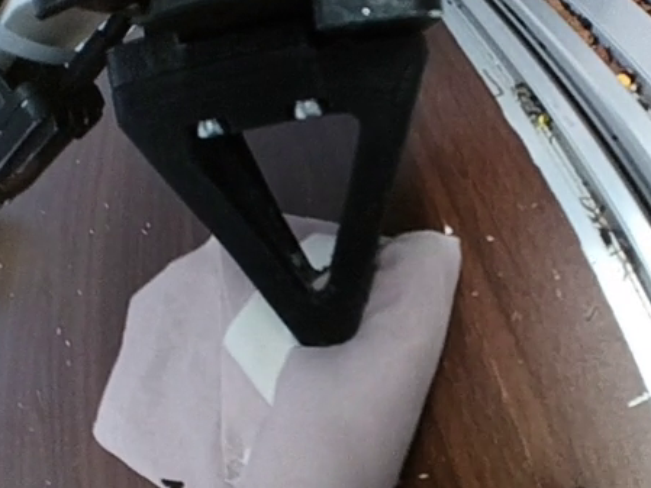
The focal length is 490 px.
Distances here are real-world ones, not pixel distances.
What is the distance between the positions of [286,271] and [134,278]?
0.14 meters

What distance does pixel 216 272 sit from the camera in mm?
192

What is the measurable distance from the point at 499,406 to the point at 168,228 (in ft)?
0.56

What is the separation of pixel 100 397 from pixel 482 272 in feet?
0.58

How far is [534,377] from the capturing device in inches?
4.59

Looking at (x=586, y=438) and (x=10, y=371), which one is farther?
(x=10, y=371)

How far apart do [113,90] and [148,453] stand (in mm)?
141

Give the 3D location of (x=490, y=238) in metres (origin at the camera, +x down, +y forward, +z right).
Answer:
(-0.002, 0.140, 0.049)

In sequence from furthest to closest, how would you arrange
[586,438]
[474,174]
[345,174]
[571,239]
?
[345,174]
[474,174]
[571,239]
[586,438]

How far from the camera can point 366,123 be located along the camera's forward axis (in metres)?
0.09

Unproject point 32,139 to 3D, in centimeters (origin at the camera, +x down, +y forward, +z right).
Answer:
(-3.0, 11.9, -8.3)

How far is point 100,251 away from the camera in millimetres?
255

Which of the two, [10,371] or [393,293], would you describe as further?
[10,371]

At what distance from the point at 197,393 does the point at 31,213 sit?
0.896ft

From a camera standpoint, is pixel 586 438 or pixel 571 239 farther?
pixel 571 239

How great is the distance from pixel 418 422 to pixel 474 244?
0.182 ft

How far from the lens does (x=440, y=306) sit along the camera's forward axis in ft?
0.42

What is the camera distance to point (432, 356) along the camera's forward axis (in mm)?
123

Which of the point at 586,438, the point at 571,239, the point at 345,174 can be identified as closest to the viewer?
the point at 586,438

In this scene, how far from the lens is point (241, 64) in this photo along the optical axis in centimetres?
8.9

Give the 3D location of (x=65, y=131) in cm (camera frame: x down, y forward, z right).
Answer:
(-3.4, 13.1, -7.8)

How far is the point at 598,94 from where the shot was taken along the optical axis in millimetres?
143

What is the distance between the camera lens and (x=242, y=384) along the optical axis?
155mm
